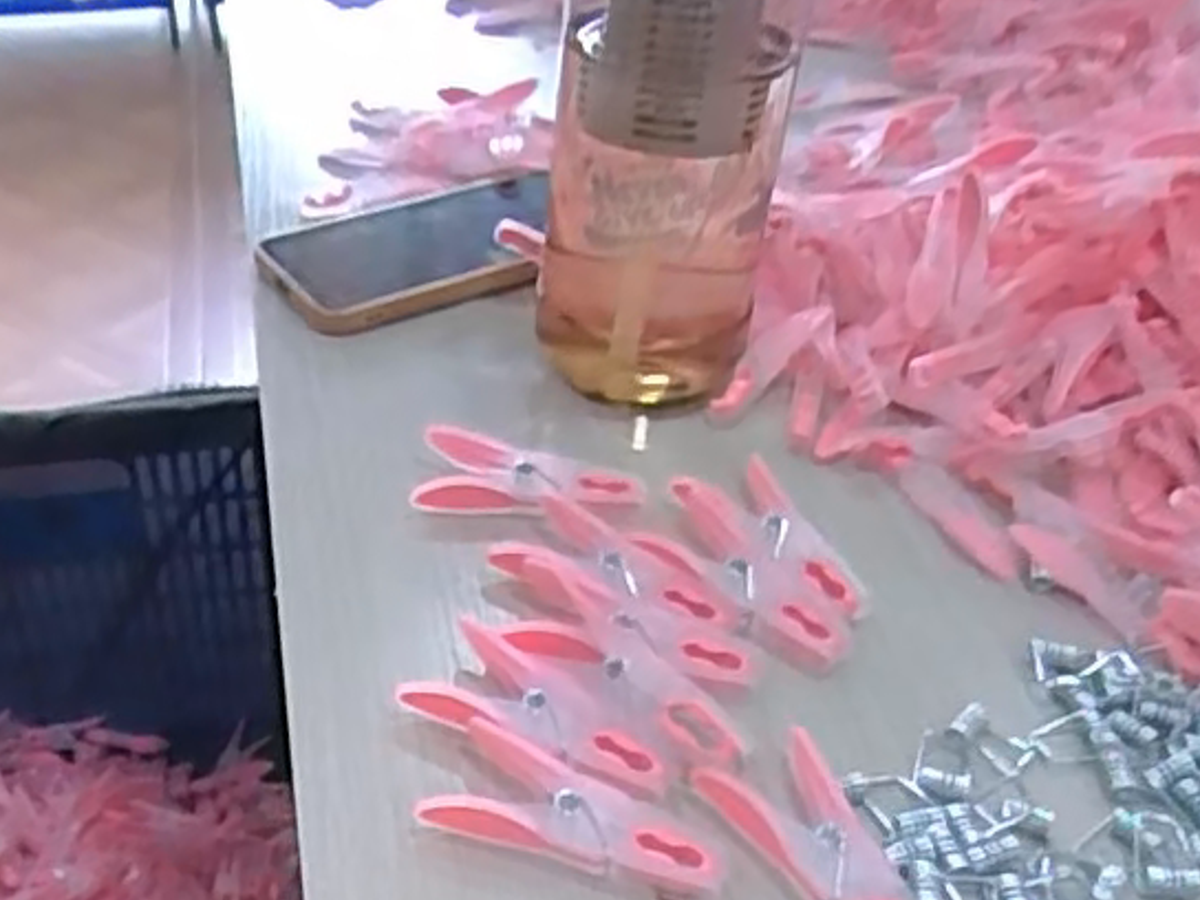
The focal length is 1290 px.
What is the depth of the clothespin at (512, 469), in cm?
44.4
